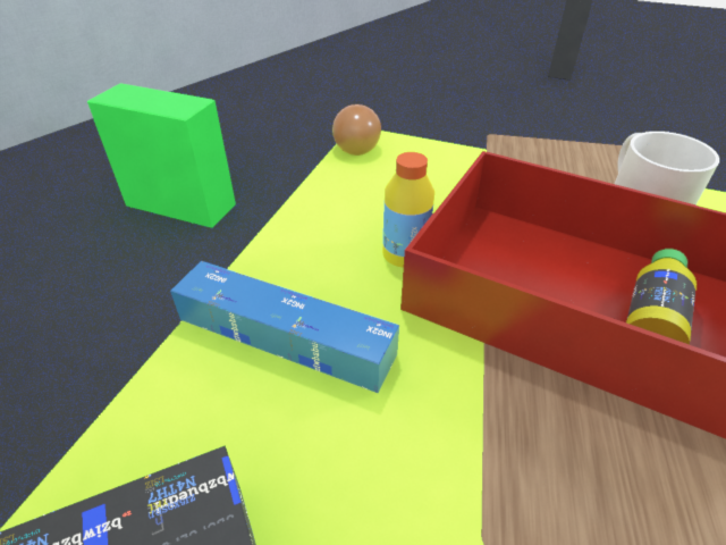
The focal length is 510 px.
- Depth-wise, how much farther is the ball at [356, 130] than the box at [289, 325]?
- 240 millimetres
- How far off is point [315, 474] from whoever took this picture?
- 370 millimetres
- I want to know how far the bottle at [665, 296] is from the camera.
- 432 millimetres
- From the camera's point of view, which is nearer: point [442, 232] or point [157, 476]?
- point [157, 476]
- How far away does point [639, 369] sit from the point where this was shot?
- 392 millimetres
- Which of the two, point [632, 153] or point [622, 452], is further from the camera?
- point [632, 153]
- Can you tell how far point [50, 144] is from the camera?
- 2297 millimetres
